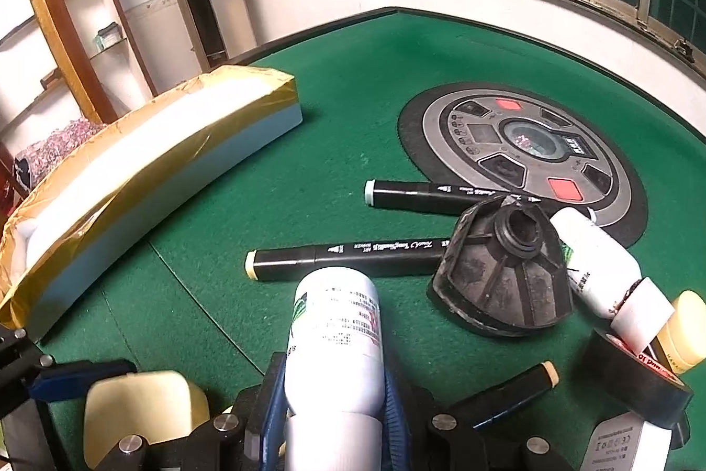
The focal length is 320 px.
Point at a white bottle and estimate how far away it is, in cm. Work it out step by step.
Pixel: (335, 352)
Edges: (284, 380), (383, 380)
Apparent span = 383 - 284 = 99 px
Physical span ≈ 2.9 cm
Distance = focal length × physical span / apparent span = 320 × 2.9 / 99 = 9.4 cm
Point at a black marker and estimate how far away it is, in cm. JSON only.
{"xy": [413, 255], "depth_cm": 14.4}
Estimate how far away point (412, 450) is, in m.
0.068
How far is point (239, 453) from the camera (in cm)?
6.8
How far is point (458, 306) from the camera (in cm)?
11.9
